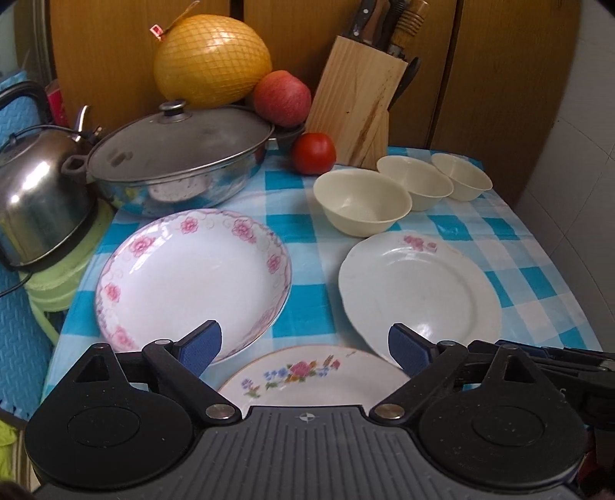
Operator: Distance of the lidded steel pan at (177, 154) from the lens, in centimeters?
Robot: roughly 28.0 centimeters
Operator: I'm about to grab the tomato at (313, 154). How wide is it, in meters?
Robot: roughly 0.068 meters
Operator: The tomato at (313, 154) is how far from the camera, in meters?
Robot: roughly 0.398 meters
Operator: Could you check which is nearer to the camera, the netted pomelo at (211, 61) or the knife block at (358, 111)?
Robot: the netted pomelo
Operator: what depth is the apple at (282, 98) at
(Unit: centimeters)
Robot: roughly 33.2 centimeters
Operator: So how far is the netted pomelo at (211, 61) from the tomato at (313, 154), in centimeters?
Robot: roughly 19.7 centimeters
